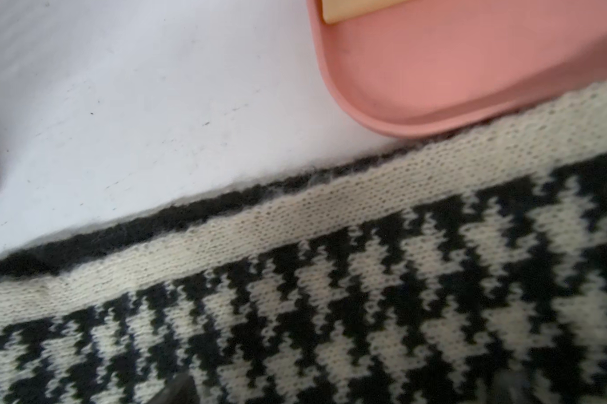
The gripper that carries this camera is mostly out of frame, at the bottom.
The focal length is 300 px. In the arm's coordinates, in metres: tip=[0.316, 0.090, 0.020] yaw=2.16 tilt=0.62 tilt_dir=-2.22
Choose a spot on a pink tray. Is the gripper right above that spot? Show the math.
Pink tray: pixel (428, 66)
Where the gripper would land: (342, 383)
Offset right in the image ≈ 0.030 m
Offset up in the image ≈ 0.105 m
Image right, in the arm's axes = (cos(yaw), sin(yaw)) = (cos(2.16), sin(2.16)) = (-0.556, 0.831)
Image up, in the arm's axes = (-sin(yaw), cos(yaw)) = (-0.831, -0.556)
Move = offset right · image right + offset up · image up = 0.030 · (-0.556, 0.831) + 0.105 · (-0.831, -0.556) = (-0.104, -0.033) m
Target = tip + move = (0.316, 0.090) + (-0.104, -0.033) = (0.212, 0.057) m
Length of the move = √((-0.104)² + (-0.033)²) = 0.109 m
Lined up (within 0.02 m)? 0.109 ≥ 0.02, so no
